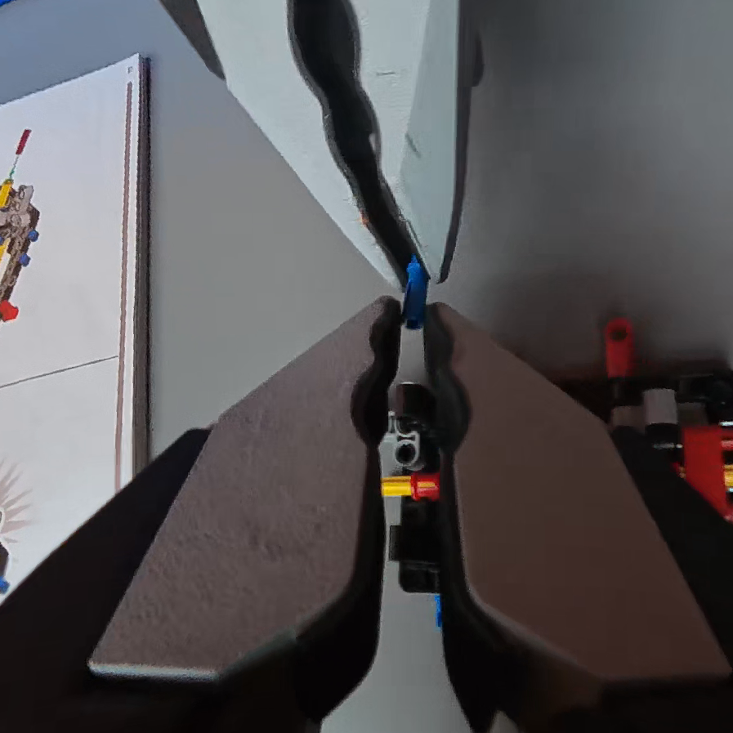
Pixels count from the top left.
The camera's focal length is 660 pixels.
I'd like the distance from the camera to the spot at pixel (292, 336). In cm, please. 21.8 centimeters
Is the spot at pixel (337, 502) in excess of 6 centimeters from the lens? yes
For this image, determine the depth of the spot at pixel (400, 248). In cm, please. 15.2 centimeters
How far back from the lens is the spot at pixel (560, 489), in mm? 84 millimeters
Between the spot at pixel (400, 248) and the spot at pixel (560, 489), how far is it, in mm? 83 millimeters
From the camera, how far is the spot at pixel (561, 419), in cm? 9.6 centimeters
